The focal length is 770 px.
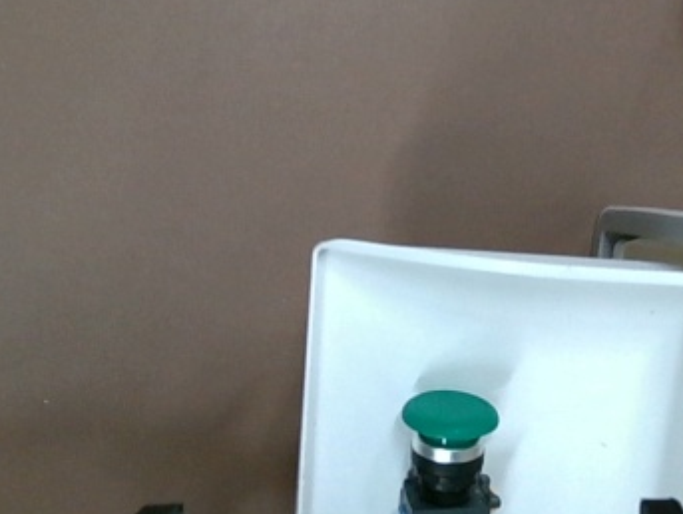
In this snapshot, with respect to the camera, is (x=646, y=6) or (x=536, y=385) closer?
(x=536, y=385)

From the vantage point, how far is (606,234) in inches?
15.32

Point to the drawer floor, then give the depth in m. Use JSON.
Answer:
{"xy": [618, 413], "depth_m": 0.283}

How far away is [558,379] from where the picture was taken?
0.915 ft

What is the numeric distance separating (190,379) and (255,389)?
33mm

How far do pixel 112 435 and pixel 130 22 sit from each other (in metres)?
0.203

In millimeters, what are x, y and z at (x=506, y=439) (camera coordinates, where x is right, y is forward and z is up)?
(62, 285, -68)

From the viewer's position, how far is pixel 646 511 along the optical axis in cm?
13.6

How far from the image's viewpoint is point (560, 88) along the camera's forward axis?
0.390 meters

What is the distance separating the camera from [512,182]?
0.397m

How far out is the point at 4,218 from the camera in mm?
394

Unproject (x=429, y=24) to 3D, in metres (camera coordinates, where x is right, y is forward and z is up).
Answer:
(0.044, 0.385, 0.118)

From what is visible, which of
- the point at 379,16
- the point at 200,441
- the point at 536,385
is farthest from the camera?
the point at 200,441

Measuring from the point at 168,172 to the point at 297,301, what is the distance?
0.295 feet

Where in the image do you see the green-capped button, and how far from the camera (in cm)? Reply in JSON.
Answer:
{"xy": [447, 495], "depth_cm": 26.7}

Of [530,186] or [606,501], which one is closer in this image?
[606,501]

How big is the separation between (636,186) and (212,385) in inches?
9.68

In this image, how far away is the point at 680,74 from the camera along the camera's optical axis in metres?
0.390

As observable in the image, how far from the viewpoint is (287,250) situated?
1.309 ft
